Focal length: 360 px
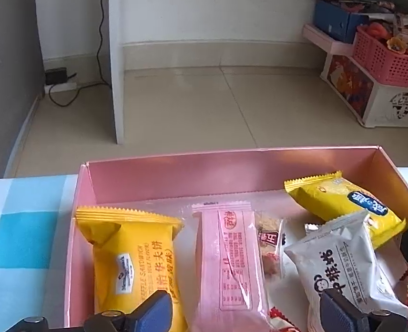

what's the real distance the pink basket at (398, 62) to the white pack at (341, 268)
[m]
0.840 metres.
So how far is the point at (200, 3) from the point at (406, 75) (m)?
0.661 metres.
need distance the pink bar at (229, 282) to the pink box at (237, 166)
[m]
0.117 metres.
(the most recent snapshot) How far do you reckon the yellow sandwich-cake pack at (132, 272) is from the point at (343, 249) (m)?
0.127 metres.
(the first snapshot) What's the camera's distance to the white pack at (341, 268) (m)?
0.197 metres.
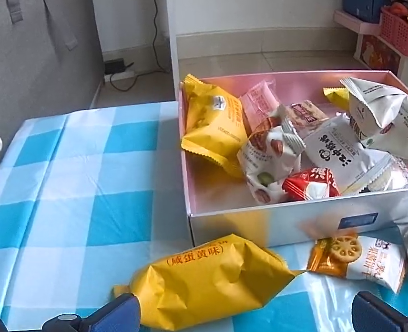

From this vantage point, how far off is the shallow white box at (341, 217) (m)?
0.244 metres.
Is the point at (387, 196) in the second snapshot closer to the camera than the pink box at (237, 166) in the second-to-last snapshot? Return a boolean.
True
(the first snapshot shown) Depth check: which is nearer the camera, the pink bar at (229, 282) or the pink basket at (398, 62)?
The pink bar.
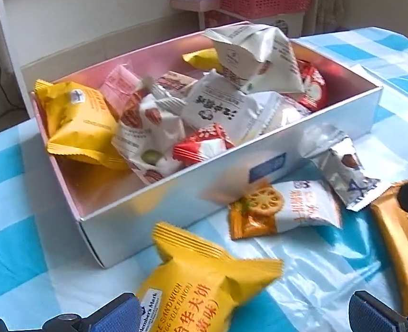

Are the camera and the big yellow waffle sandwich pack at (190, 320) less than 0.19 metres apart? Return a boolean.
True
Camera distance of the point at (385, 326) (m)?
0.091 metres.
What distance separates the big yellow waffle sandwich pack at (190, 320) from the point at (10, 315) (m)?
0.126 metres.
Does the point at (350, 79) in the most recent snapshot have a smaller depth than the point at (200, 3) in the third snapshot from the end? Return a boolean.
True
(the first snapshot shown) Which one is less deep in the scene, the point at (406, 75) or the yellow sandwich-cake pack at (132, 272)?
The yellow sandwich-cake pack at (132, 272).
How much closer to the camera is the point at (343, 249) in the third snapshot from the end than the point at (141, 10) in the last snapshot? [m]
1.038 metres.
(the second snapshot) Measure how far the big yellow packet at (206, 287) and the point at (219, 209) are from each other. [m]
0.103 metres.
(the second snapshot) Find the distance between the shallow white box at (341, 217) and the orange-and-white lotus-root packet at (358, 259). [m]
0.034 metres.
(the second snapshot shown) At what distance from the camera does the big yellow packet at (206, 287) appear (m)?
0.196 metres.
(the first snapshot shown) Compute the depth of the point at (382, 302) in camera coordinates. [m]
0.173 metres.
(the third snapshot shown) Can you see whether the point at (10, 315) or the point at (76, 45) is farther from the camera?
The point at (76, 45).
